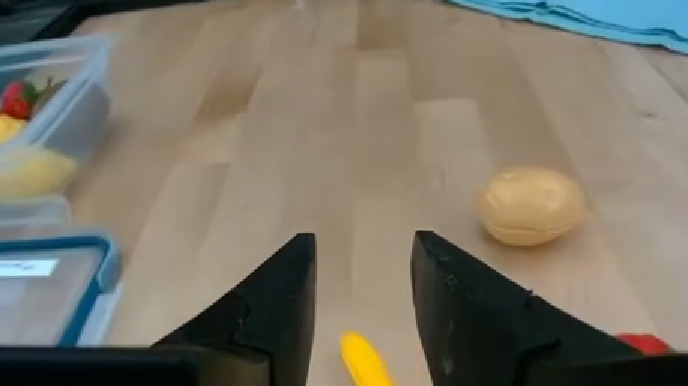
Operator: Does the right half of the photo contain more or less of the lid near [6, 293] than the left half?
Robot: less
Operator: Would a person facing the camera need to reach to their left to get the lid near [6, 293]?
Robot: no
